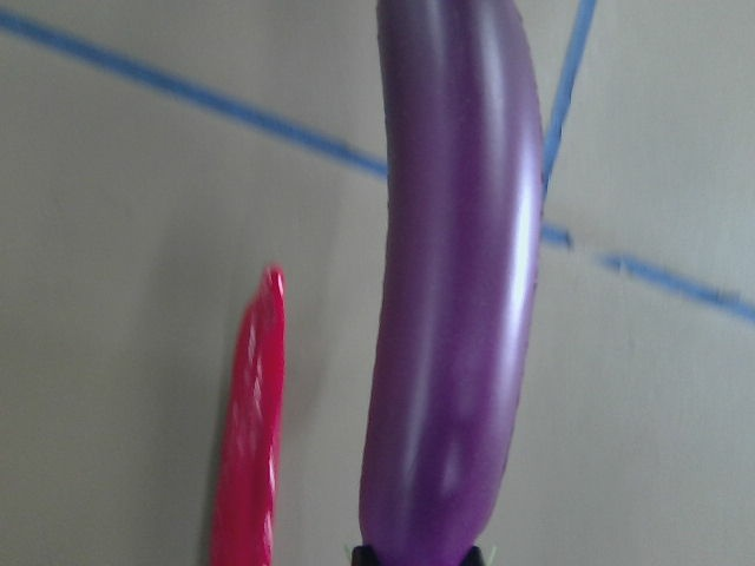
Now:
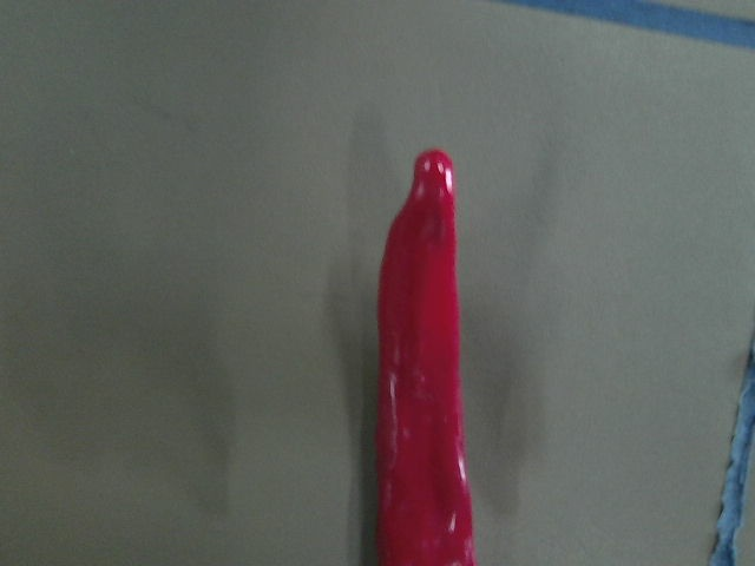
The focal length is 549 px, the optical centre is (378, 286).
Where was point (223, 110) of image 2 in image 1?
[150, 191]
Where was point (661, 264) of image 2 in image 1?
hidden
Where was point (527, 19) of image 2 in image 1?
[357, 167]
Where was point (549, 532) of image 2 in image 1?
[325, 493]
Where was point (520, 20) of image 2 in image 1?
[353, 167]
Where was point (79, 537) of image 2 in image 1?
out of view
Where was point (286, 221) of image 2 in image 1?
[181, 270]
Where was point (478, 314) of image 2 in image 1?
[299, 347]
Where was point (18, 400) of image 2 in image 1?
out of view
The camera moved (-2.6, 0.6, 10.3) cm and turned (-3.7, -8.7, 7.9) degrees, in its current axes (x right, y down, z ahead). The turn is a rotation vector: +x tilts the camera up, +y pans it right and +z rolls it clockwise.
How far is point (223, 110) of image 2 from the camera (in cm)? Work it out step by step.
In image 1: (150, 191)
Lens distortion: small
With the camera's turn undone = (150, 191) rotated by (3.7, 8.7, -7.9) degrees = (228, 185)
Parallax in y = 185 - 110 = 75 px
Pixels from centre = 185 - 286 = -101 px
Depth = (focal length * move down - pixels from centre * move ahead) / parallax = (549 * 0.6 - (-101) * 10.3) / 75 = (329.4 - (-1040.3)) / 75 = 1369.7 / 75 = 18.3 cm
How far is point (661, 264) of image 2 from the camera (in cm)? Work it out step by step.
In image 1: hidden, so can't triangulate
Depth by eye ≈ 18.0 cm
